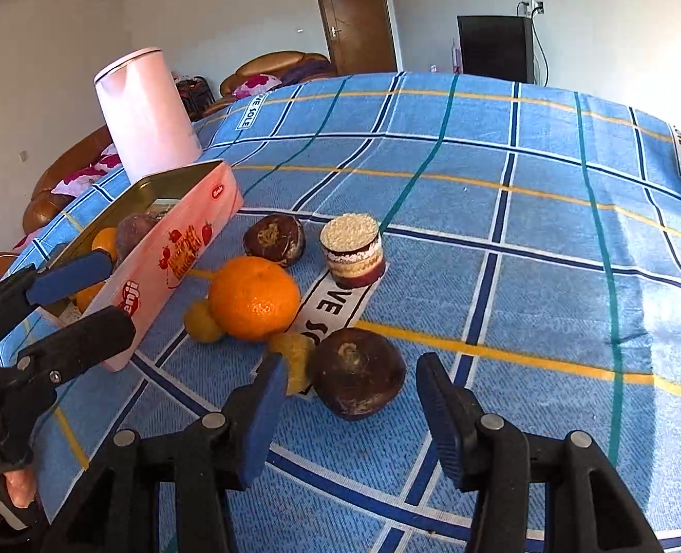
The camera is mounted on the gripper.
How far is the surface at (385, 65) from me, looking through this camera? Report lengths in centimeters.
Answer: about 360.3 centimeters
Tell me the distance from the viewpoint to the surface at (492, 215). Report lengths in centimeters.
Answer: about 20.2 centimeters
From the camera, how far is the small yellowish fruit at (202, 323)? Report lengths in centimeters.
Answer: about 15.8 centimeters
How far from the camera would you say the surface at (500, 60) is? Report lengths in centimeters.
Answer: about 119.2 centimeters
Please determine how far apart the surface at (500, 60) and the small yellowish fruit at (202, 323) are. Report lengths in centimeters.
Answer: about 178.5 centimeters
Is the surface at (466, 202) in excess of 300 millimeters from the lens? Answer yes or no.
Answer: no
